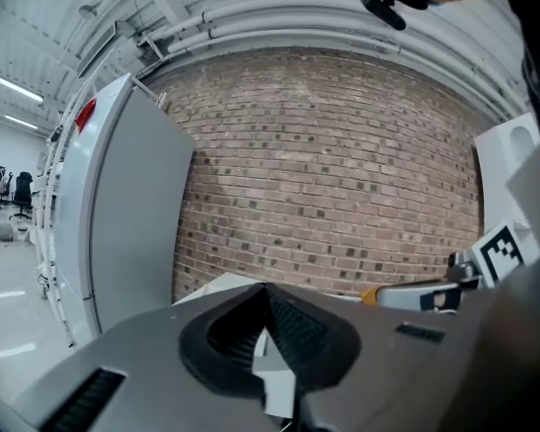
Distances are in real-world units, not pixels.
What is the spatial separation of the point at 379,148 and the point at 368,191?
0.271 metres

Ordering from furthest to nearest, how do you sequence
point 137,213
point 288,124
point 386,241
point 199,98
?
point 199,98, point 288,124, point 386,241, point 137,213

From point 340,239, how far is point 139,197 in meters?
0.950

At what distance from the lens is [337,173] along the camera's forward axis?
0.736 m

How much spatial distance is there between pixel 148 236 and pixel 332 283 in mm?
933

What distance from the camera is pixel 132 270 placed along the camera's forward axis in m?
0.485

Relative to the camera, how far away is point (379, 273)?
678 millimetres

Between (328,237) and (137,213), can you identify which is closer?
(137,213)

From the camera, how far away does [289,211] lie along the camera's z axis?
0.762 meters

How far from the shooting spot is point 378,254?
2.246 ft

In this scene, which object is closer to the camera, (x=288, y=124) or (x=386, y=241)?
(x=386, y=241)

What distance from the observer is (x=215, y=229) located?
0.813 m

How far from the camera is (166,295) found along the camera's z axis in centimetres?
71.2

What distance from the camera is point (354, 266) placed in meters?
0.700

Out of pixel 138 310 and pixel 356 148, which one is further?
pixel 356 148

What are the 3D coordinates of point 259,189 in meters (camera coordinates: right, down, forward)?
(-0.058, -0.144, 0.790)

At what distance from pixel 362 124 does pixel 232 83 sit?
3.114 ft

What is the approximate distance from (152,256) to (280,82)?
51.75 inches

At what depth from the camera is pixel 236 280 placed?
0.715 meters

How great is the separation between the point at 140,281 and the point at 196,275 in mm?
334

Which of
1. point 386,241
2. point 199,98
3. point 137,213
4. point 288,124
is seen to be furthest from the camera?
point 199,98

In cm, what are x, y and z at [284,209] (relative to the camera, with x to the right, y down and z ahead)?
(7.7, -3.6, 76.6)

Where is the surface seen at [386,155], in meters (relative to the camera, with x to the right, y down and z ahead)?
(0.666, -0.335, 0.697)
